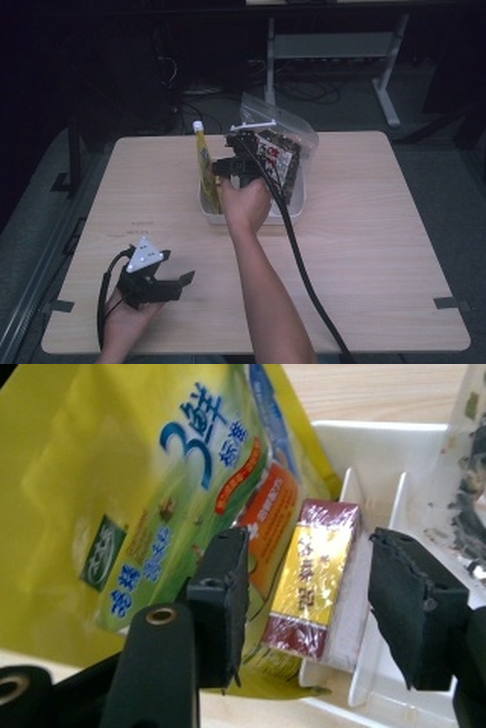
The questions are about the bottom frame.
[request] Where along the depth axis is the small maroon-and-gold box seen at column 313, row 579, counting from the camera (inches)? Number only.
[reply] 5.2
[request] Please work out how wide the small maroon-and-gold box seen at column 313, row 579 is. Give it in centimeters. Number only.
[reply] 2.2
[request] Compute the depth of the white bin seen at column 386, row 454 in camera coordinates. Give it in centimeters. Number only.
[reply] 19.8
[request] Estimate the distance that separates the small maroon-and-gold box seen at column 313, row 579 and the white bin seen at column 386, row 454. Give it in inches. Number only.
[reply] 4.0
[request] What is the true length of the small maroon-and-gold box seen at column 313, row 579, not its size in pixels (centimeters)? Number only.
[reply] 5.7
